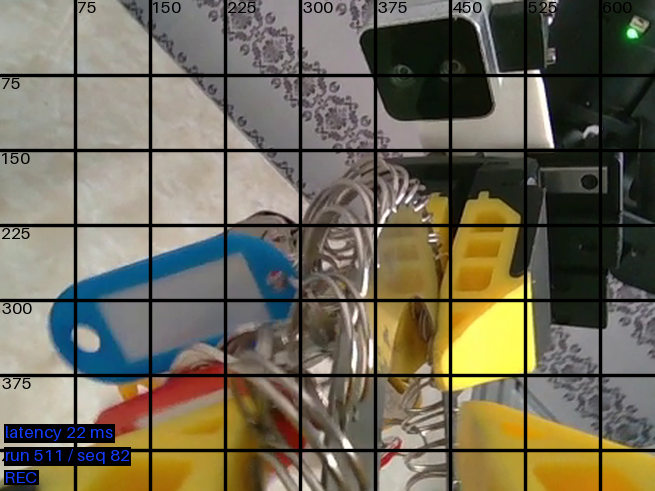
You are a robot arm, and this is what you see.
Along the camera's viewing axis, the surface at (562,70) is 0.250 metres out.
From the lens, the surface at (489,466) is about 0.075 metres away.
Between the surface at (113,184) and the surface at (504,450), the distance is 0.511 metres.
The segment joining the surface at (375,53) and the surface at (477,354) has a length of 0.105 metres.
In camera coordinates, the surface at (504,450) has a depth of 0.073 metres.
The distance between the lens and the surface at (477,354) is 0.164 metres.
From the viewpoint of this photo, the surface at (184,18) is 0.765 metres away.
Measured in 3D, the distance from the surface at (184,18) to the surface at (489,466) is 0.797 metres.
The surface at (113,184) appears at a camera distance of 0.529 metres.
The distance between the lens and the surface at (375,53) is 0.194 metres.
